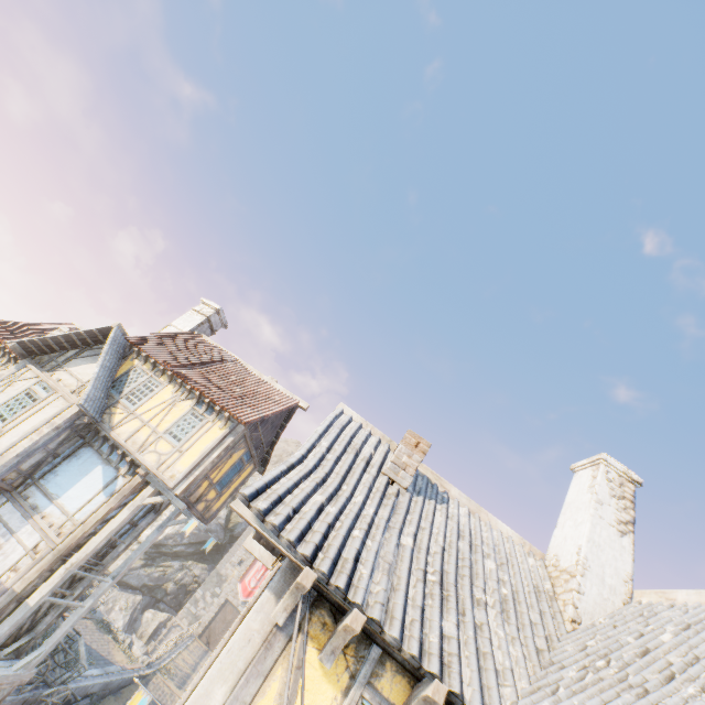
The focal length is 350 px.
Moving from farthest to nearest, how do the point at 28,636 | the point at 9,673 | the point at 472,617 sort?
the point at 28,636, the point at 9,673, the point at 472,617

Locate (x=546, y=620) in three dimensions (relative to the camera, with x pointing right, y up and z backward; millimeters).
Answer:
(2978, -4108, -5398)

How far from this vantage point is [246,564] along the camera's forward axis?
4016cm

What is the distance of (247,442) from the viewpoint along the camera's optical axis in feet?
45.3

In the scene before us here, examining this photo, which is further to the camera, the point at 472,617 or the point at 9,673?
the point at 9,673

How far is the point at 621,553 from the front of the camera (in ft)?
20.8

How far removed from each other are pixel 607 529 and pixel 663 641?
2493 millimetres

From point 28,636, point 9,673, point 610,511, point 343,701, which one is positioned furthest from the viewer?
point 28,636

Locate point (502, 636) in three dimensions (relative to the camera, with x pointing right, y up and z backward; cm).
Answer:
(195, -368, -457)

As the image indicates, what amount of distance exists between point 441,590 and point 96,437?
44.1 feet

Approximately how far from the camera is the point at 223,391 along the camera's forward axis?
14.2 meters

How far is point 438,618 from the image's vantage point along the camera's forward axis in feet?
13.7

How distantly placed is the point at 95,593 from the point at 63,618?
311 centimetres

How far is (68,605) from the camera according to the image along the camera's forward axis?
1110cm

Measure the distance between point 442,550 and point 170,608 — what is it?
46052mm

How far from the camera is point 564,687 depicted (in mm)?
3943

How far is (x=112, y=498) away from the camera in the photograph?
11500 millimetres

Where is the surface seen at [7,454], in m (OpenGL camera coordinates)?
(-10.98, -3.24, -11.20)

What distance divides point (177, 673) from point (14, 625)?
66.2 ft

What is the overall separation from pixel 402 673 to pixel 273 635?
1.49m

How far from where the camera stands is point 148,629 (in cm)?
3562

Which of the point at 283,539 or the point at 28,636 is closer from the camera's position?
the point at 283,539

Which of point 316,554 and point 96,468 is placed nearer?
point 316,554
